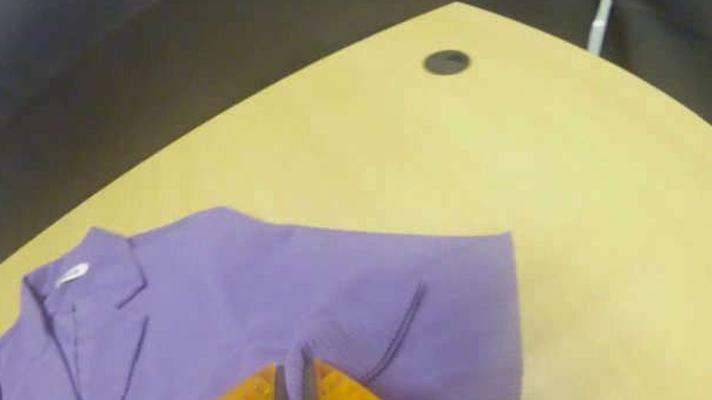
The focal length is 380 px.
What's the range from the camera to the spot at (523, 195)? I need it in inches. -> 9.9 in
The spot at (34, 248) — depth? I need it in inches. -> 17.0 in
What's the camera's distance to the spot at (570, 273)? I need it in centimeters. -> 20.0 cm
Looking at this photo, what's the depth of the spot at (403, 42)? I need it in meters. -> 0.456 m
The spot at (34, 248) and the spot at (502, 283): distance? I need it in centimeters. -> 64.7 cm
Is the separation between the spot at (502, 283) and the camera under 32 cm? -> yes
